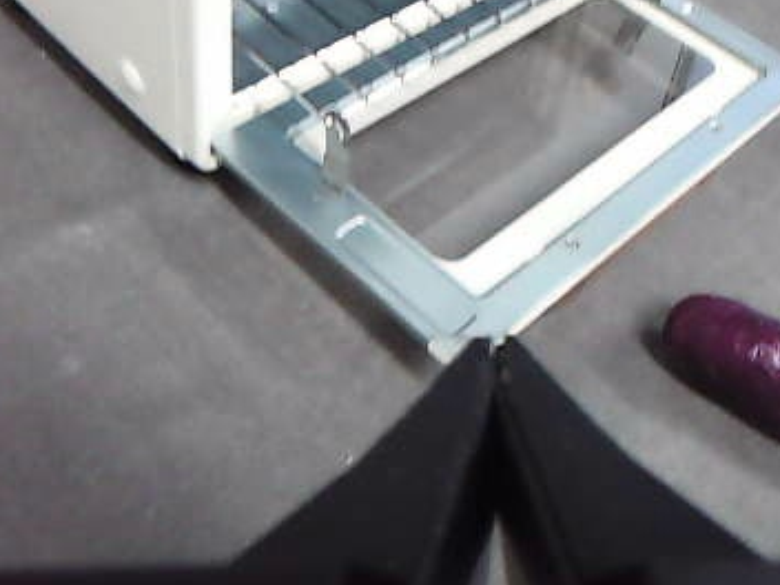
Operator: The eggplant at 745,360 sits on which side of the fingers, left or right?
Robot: right
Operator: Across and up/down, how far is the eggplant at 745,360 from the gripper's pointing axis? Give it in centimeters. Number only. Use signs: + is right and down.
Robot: (11, 16)
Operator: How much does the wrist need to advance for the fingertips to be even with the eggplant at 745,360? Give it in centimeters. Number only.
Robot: 28
